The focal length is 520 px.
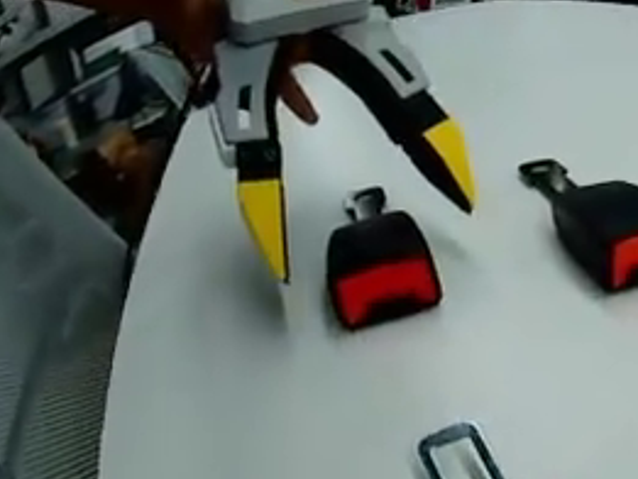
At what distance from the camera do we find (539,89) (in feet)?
1.701

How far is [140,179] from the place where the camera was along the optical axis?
1988mm

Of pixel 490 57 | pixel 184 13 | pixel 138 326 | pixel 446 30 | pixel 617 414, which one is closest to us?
pixel 617 414

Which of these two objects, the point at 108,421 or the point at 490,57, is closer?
the point at 108,421

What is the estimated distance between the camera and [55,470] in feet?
0.768

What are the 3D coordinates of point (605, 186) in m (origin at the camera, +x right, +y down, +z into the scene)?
(0.143, -0.032, 0.236)

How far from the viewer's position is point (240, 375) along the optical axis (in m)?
0.238

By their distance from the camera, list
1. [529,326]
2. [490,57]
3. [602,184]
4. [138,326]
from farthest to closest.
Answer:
[490,57], [138,326], [602,184], [529,326]

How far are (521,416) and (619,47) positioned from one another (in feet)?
2.378

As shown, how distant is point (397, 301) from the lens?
23.0 centimetres

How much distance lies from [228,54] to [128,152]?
1.978 meters

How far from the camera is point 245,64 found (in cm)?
26.0

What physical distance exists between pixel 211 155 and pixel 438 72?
334mm

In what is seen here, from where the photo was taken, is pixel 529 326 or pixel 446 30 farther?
pixel 446 30

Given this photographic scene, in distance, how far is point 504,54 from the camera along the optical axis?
732mm

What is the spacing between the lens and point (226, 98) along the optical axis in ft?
0.835

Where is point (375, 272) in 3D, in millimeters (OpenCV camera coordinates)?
(25, 14, 226)

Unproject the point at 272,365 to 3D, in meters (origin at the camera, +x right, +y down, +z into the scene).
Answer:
(-0.023, 0.057, 0.236)

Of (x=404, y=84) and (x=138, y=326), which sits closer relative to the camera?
(x=404, y=84)

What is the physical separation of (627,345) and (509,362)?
0.048 metres

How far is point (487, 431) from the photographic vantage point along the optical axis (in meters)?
0.161

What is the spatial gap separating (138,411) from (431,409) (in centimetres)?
15.2

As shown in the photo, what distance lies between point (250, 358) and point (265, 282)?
0.069 m
